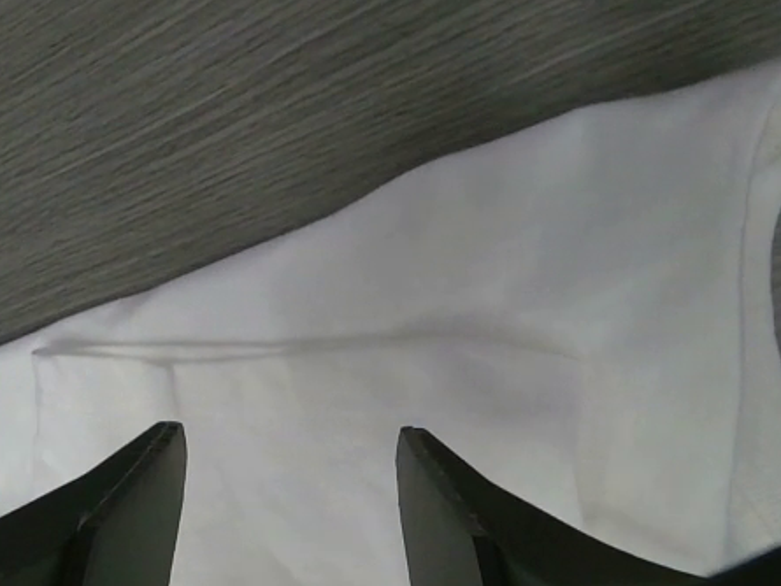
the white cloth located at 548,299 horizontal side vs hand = right
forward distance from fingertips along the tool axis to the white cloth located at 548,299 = 5.0 cm
